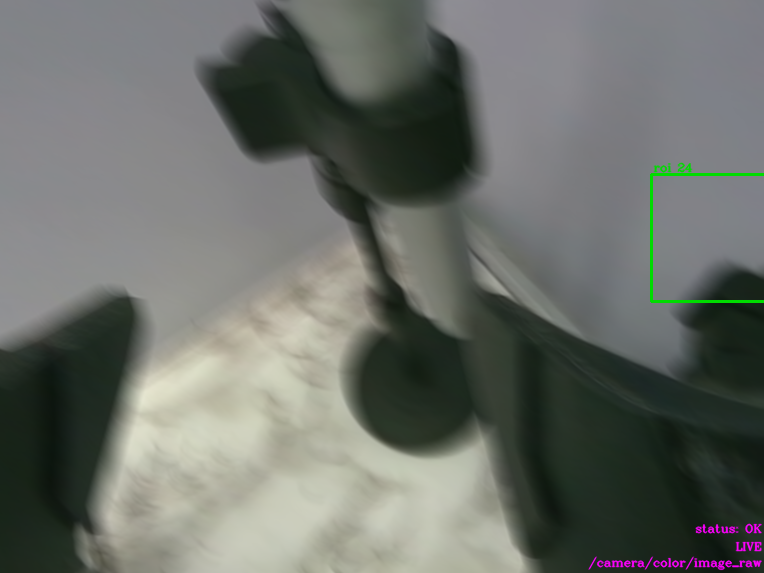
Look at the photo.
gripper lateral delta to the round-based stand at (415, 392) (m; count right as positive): +0.076
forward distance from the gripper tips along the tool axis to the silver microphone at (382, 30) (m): 0.051
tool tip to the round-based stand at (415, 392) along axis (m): 0.107
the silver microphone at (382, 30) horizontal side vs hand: right
